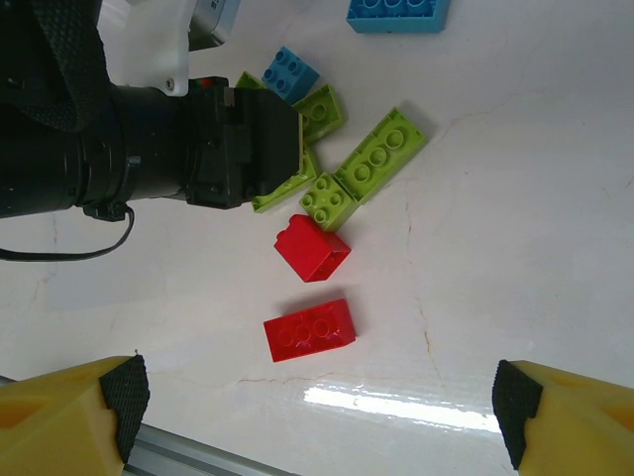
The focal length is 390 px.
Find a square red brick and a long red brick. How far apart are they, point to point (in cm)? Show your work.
Square red brick: pixel (312, 249), depth ≈ 27.1 cm
Long red brick: pixel (309, 330), depth ≈ 28.2 cm
Gap in the image plane ≈ 5.9 cm
Depth gap = 28.2 - 27.1 = 1.1 cm
Straight-line distance = √(gap in the image plane² + depth gap²) = √(5.9² + 1.1²) = 6.0 cm
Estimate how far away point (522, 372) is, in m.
0.08
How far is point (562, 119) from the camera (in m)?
0.23
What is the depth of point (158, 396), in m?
0.39
